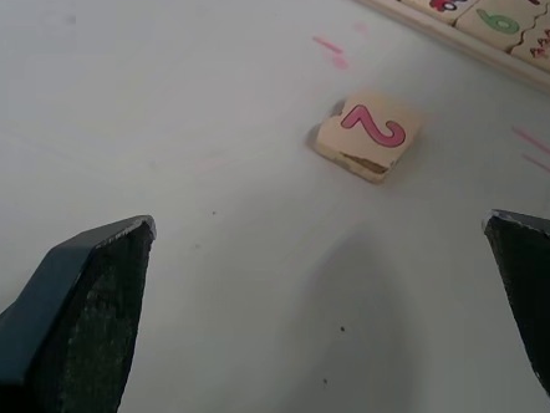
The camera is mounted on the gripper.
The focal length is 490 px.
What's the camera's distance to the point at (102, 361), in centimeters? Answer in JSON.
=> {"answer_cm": 7.5}
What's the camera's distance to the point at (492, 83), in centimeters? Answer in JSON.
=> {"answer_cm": 19.9}
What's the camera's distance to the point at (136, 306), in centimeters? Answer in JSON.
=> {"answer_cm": 9.2}
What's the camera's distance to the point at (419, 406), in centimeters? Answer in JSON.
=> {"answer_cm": 11.6}
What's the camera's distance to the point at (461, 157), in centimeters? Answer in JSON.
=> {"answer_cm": 17.0}
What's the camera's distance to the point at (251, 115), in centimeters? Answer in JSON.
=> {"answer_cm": 17.0}
